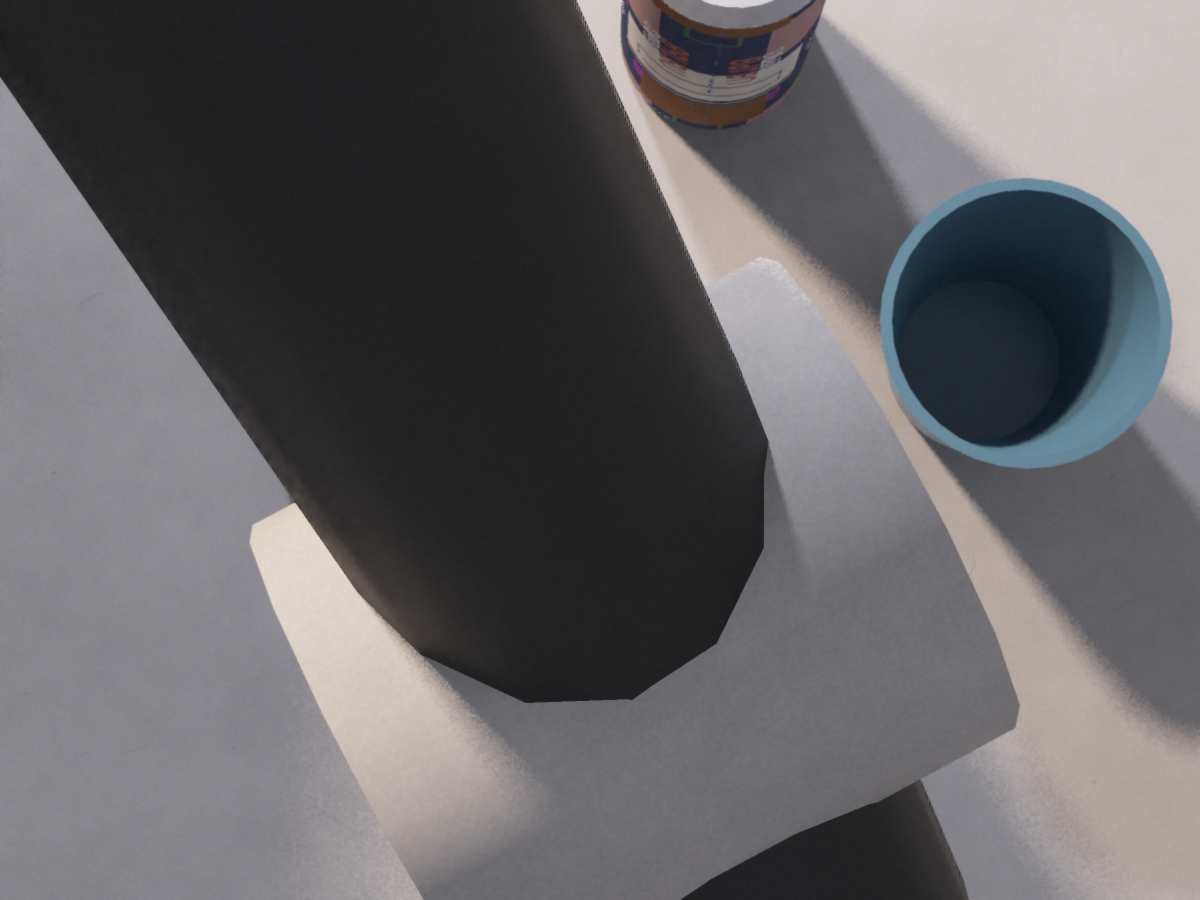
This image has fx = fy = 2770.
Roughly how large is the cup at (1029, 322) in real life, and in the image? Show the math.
Real size: about 7.3 cm
Edge pixels: (881, 308), (1170, 337)
Size in the image = sqrt((1170 - 881)^2 + (337 - 308)^2) = 290 px
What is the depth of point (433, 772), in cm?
35.7
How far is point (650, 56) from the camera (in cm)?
72.3
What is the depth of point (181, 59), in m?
0.27
